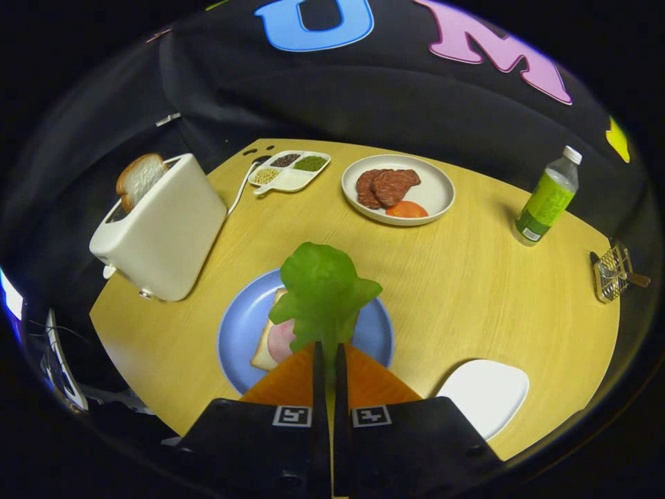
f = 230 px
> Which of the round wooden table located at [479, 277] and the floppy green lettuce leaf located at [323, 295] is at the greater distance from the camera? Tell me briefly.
The more distant is the round wooden table.
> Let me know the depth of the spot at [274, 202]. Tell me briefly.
It's about 414 mm away.
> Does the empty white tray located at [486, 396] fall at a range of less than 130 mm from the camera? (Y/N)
N
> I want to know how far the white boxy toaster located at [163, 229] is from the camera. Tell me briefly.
The camera is 236 mm from the white boxy toaster located at [163, 229].
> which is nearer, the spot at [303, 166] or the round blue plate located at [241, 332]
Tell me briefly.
Going with the round blue plate located at [241, 332].
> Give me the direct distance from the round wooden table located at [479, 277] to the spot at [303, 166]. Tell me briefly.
Roughly 410 mm.
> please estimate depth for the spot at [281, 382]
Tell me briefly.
The depth is 88 mm.
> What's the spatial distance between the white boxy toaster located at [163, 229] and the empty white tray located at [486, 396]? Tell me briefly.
Estimated: 464 mm.
